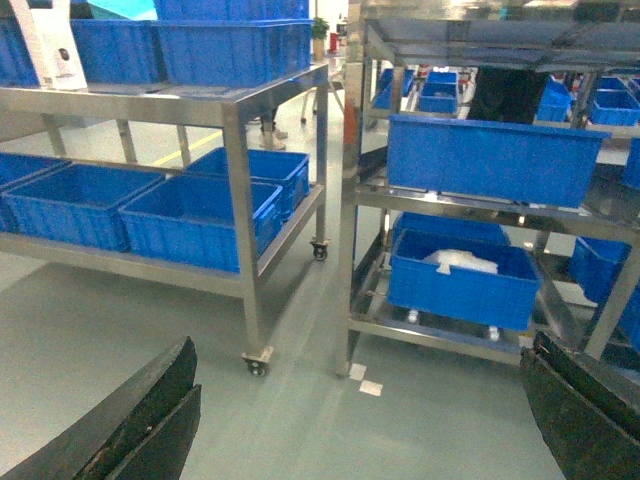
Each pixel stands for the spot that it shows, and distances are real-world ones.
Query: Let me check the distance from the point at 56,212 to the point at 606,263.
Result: 182 centimeters
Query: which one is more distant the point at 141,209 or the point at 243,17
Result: the point at 141,209
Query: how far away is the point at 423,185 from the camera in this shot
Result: 101 centimeters
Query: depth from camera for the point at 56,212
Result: 130 centimeters
